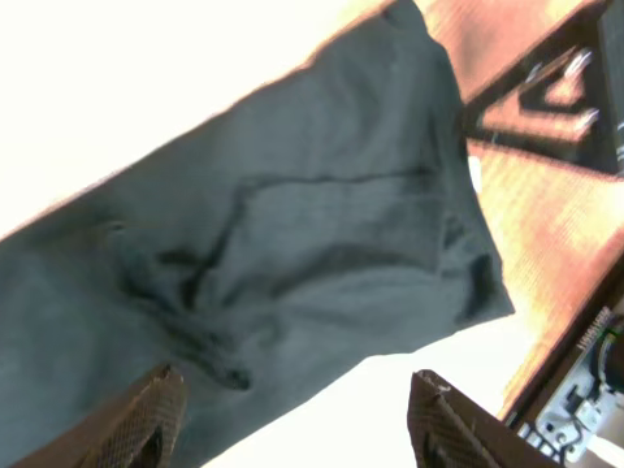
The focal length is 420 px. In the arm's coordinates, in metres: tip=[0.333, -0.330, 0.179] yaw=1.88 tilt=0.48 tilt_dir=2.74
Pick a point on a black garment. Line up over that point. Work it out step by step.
Black garment: at (278, 254)
Spot straight below the gripper: (203, 261)
Error right in the image: about 0.049 m
Error up in the image: about 0.002 m
Image right, in the arm's axes = (cos(yaw), sin(yaw)) = (cos(1.88), sin(1.88)) = (-0.304, 0.953)
Image up, in the arm's axes = (-sin(yaw), cos(yaw)) = (-0.953, -0.304)
Move = error right * image right + error up * image up = 0.049 * (-0.304, 0.953) + 0.002 * (-0.953, -0.304) = (-0.017, 0.046) m
Goal = tip + move = (0.333, -0.330) + (-0.017, 0.046) = (0.316, -0.284) m
Length of the move = sqrt((-0.017)^2 + 0.046^2) = 0.049 m
Already lined up (within 0.02 m)? 0.049 >= 0.02, so no
